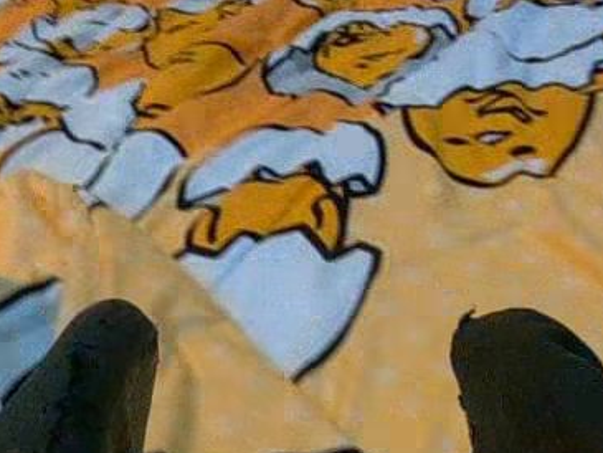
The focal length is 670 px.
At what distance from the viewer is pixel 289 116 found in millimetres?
520

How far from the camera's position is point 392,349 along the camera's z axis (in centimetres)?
31.5

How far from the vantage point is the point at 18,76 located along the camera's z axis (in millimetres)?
734

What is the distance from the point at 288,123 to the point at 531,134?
0.173m

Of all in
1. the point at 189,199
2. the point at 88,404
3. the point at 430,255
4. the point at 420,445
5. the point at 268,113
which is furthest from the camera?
the point at 268,113

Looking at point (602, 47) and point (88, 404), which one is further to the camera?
point (602, 47)

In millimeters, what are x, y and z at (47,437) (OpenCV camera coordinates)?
(-26, 21, 64)

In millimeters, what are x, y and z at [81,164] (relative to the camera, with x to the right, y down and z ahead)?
(-172, -48, 517)

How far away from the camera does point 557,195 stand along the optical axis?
383 millimetres

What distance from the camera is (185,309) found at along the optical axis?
0.331m

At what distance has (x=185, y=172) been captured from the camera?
0.472 metres

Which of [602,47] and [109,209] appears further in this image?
[602,47]

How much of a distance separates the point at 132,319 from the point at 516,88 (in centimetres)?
44.2

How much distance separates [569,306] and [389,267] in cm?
9.1

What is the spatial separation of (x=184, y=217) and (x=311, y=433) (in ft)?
0.620

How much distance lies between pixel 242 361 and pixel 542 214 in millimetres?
184

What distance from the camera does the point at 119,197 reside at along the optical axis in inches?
18.17

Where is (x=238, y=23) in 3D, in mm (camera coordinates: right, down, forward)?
(-65, -206, 701)

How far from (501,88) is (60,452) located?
47.5 centimetres

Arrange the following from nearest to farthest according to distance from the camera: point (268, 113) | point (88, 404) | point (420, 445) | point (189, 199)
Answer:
1. point (88, 404)
2. point (420, 445)
3. point (189, 199)
4. point (268, 113)

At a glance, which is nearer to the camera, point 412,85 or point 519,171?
point 519,171

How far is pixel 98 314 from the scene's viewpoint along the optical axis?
9.8 cm

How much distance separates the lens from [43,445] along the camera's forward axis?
0.063 meters
